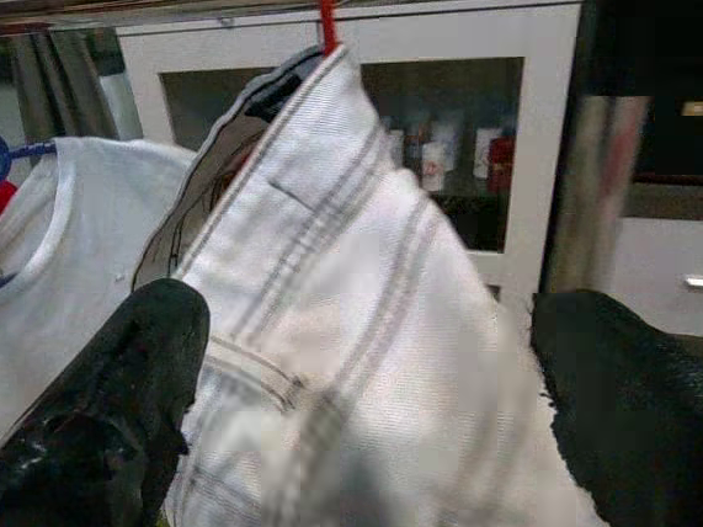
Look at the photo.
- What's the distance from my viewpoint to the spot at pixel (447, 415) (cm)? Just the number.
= 13.5
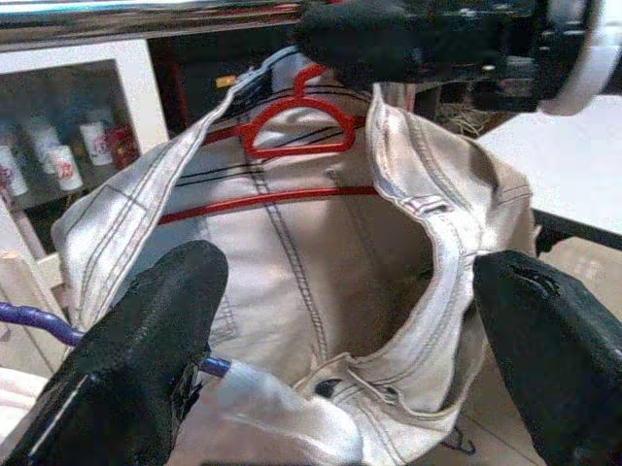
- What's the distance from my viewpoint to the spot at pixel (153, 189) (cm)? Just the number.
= 21.4
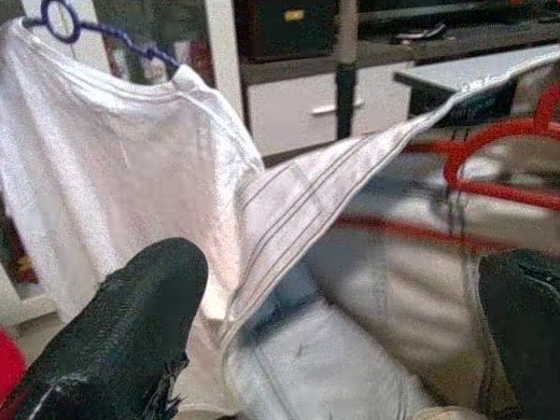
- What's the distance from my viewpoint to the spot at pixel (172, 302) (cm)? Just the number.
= 8.3
